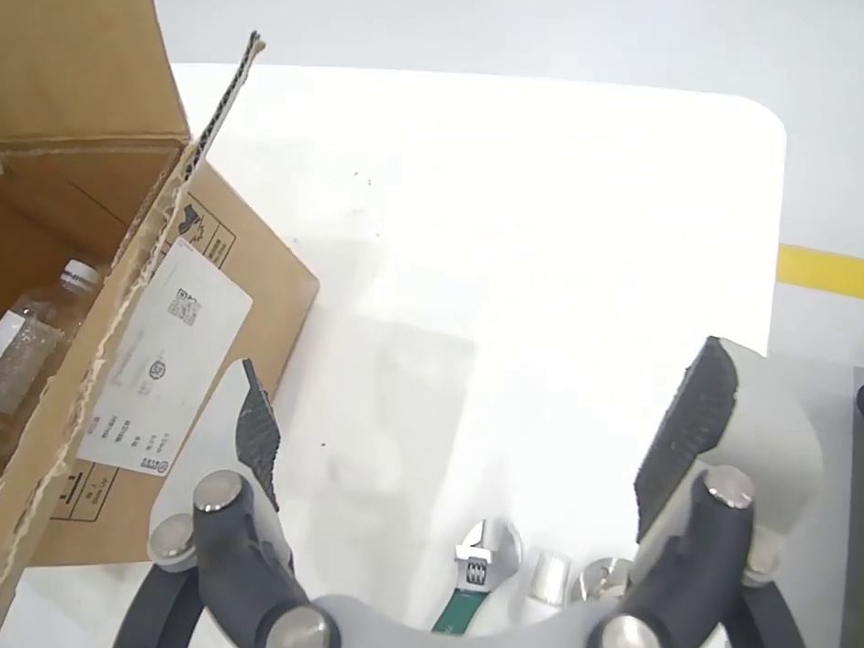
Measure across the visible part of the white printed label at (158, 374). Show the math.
Real size: about 12.4 cm
Edge pixels: (113, 465), (213, 266)
Apparent size = sqrt((213 - 113)^2 + (465 - 266)^2) = 223 px
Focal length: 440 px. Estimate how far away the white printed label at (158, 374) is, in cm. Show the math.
Distance = focal length * real size / apparent size = 440 * 12.4 / 223 = 24.5 cm
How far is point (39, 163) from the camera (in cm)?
29.1
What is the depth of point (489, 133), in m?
0.422
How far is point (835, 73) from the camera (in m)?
1.126
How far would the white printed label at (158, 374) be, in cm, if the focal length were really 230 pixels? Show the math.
Distance = focal length * real size / apparent size = 230 * 12.4 / 223 = 12.8 cm
